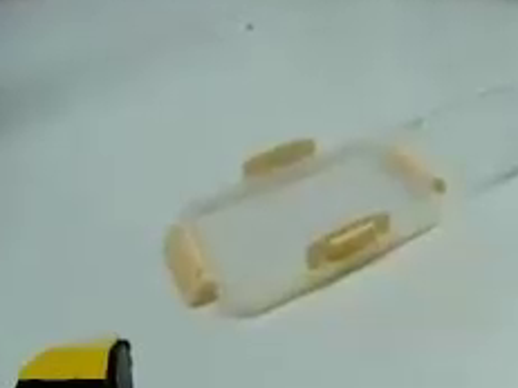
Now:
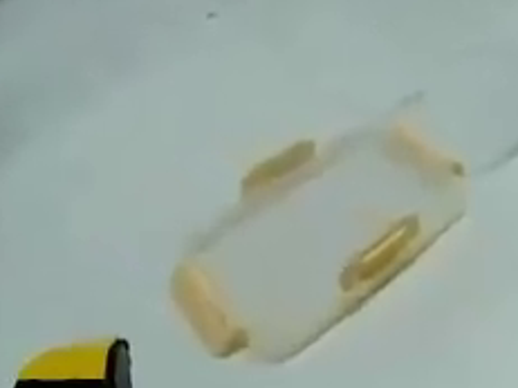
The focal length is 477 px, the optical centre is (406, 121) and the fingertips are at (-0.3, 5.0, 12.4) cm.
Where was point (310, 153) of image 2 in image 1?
[309, 151]
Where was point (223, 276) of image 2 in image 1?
[210, 239]
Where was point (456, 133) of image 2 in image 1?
[447, 156]
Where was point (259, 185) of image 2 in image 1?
[260, 172]
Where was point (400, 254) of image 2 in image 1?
[369, 245]
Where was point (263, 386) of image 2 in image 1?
[227, 339]
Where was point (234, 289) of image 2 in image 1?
[217, 252]
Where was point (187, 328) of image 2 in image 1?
[169, 277]
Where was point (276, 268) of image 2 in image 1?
[259, 241]
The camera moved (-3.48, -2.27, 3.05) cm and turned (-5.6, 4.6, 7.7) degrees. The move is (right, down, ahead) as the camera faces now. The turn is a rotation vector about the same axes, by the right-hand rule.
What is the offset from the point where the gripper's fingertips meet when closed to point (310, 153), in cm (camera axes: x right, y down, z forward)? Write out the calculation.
In image 1: (309, 151)
Lens distortion: small
With the camera's turn undone = (309, 151) rotated by (5.6, -4.6, -7.7) degrees = (271, 120)
Shift in x = 271 − 310 = -39 px
Pixels from centre = 271 − 406 = -135 px
Depth = (focal length × move right − pixels from centre × move ahead) ÷ shift = (477 × (-3.48) − (-135) × 3.05) ÷ (-39) = (-1659.96 − (-411.75)) ÷ (-39) = -1248.21 ÷ (-39) = 32.0 cm
Right of the camera = (x − centre x) × depth ÷ focal length = (310 − 406) × 32.0 ÷ 477 = -6.4 cm
Down from the camera = (y − centre y) × depth ÷ focal length = (153 − 121) × 32.0 ÷ 477 = 2.1 cm
From the fingertips = (right, down, depth) − fingertips = (-6.4, 2.1, 32.0) − (-0.3, 5.0, 12.4) = (-6.1, -2.9, 19.6) cm
Would the fingertips close on that exact spot? no
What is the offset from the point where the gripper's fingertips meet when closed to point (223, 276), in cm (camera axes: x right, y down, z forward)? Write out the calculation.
In image 1: (210, 239)
Lens distortion: significant, but it mostly cancels in the depth
With the camera's turn undone = (210, 239) rotated by (5.6, -4.6, -7.7) degrees = (184, 222)
Shift in y = 222 − 276 = -54 px
Pixels from centre = 222 − 121 = 101 px
Depth = (focal length × move down − pixels from centre × move ahead) ÷ shift = (477 × (-2.27) − 101 × 3.05) ÷ (-54) = (-1082.79 − 308.05) ÷ (-54) = -1390.84 ÷ (-54) = 25.8 cm
Right of the camera ≈ -10.9 cm
Down from the camera ≈ 9.2 cm
From the fingertips = (right, down, depth) − fingertips = (-10.9, 9.2, 25.8) − (-0.3, 5.0, 12.4) = (-10.6, 4.2, 13.4) cm
Would the fingertips close on that exact spot? no
